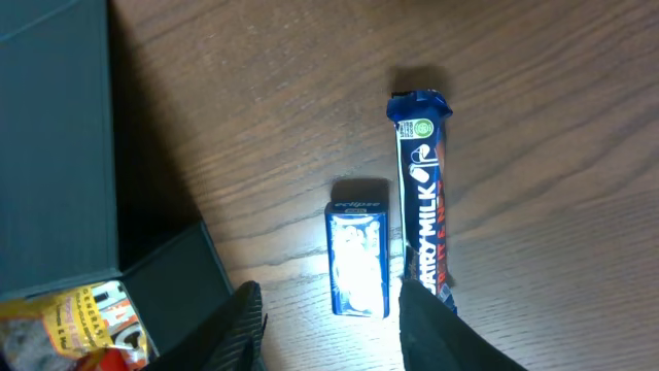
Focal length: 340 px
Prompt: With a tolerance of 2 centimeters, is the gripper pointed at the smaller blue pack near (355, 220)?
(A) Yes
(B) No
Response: B

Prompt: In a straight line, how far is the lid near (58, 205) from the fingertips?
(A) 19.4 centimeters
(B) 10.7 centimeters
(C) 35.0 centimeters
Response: A

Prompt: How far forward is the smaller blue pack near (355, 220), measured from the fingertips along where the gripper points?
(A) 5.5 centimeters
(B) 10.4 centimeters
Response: B

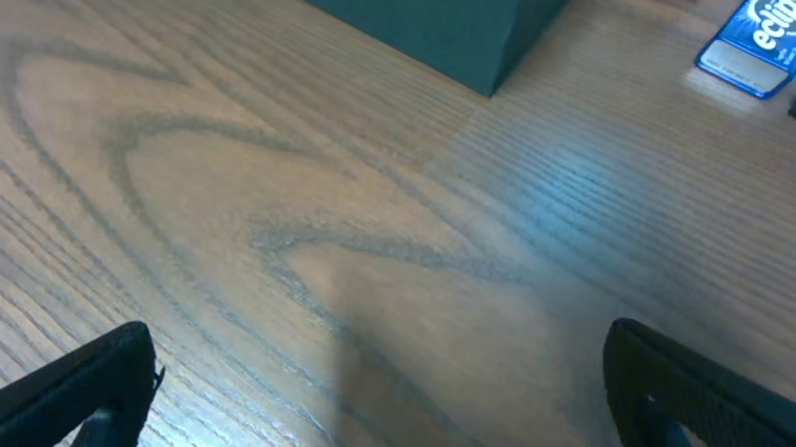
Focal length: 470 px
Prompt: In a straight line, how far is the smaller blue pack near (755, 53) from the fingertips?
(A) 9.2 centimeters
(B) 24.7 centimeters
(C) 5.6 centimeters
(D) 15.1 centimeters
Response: B

